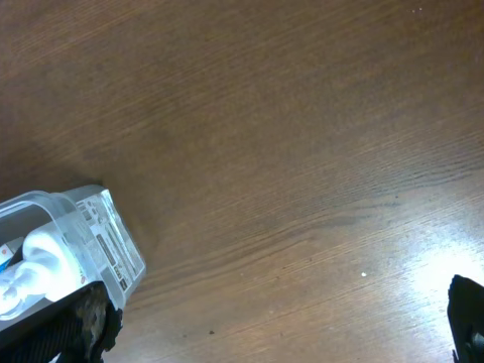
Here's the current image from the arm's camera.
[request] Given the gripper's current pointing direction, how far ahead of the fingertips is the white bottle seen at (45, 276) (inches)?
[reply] 4.7 inches
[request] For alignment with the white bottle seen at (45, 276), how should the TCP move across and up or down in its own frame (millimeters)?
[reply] left: 167 millimeters; down: 96 millimeters
